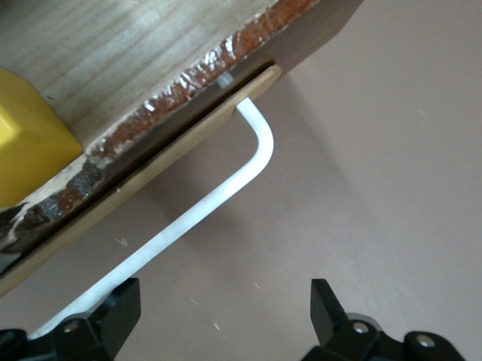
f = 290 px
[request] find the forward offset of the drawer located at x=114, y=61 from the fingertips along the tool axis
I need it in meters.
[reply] About 0.051 meters
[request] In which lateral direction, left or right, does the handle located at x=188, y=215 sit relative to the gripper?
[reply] Left
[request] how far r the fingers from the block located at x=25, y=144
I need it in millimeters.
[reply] About 126 millimeters
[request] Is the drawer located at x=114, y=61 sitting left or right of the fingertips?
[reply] Left
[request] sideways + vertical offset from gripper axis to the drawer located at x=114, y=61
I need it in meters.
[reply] Left 0.080 meters and up 0.144 meters
